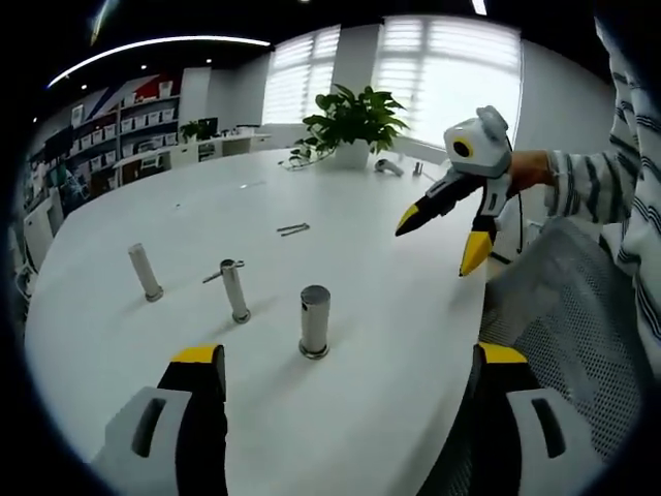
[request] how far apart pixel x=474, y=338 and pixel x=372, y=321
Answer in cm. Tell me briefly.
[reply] That's roughly 11.6 cm.
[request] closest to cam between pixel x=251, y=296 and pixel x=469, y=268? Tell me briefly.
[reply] Pixel x=469, y=268 is nearer.
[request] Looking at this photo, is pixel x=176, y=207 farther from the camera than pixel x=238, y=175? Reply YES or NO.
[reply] NO
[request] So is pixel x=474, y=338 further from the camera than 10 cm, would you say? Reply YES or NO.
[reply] YES
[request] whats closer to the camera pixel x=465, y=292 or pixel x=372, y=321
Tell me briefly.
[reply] Pretty sure it's pixel x=372, y=321.
